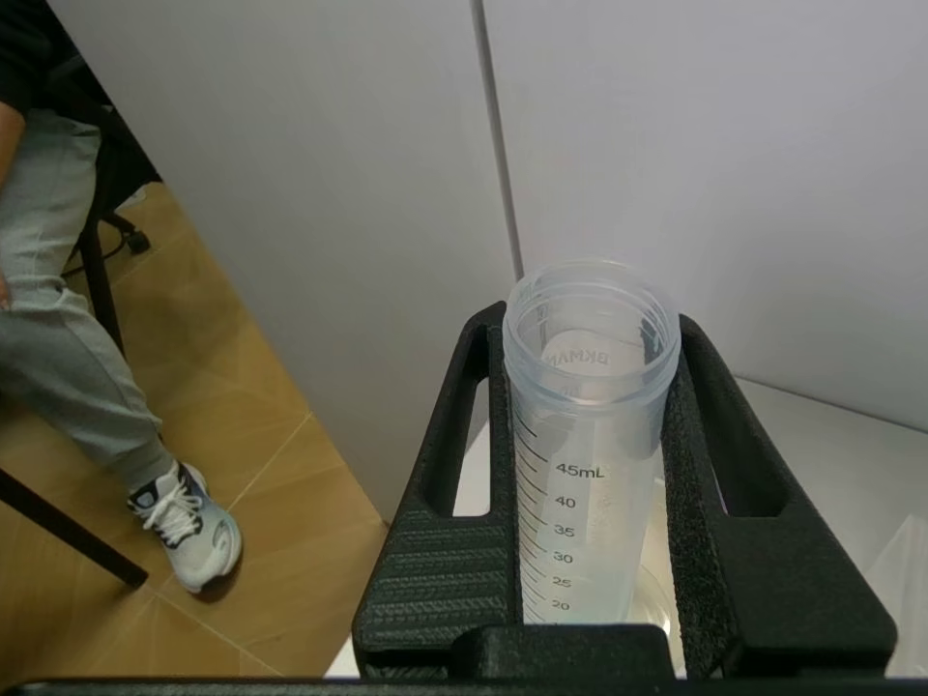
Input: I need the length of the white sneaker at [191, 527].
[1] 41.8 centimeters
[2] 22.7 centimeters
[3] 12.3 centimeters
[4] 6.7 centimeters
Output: 2
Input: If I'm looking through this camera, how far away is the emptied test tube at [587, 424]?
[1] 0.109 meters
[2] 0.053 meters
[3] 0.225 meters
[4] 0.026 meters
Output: 1
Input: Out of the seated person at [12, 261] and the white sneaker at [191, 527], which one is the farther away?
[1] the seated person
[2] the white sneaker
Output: 2
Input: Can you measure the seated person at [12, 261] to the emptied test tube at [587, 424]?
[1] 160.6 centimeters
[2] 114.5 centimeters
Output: 2
